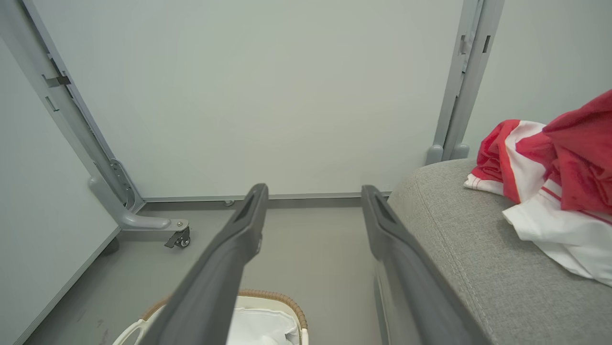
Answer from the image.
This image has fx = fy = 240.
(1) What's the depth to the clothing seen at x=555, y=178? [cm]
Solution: Roughly 22.9 centimeters
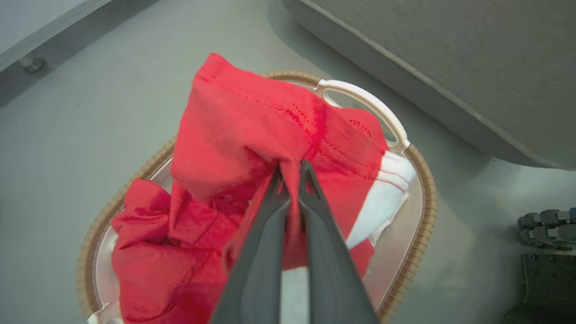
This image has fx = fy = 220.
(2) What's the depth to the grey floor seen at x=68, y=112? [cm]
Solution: Roughly 36.3 centimeters
